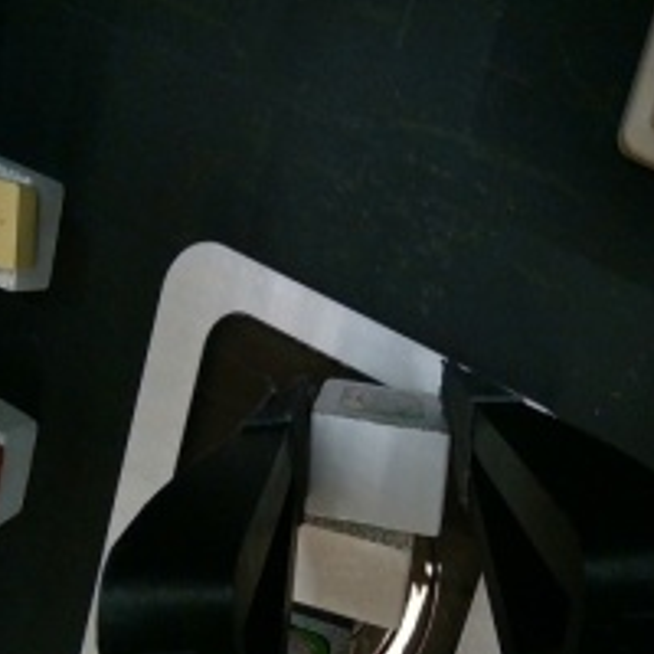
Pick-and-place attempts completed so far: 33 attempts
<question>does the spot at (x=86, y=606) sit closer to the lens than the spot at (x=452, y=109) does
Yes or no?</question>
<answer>no</answer>
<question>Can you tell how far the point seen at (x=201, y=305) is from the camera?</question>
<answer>Depth: 20.0cm.</answer>
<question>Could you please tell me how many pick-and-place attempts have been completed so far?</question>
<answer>33 attempts</answer>
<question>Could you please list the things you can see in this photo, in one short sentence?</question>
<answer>I can see black gripper fingers, pale blocks, a white-rimmed dark panel with rounded corners, a yellow piece with a pale surround, and a dark surface.</answer>
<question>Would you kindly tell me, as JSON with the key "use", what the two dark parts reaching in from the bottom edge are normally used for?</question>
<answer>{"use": "gripping and holding objects"}</answer>
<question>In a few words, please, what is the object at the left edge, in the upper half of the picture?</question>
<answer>A yellow block-like piece with a pale surround</answer>
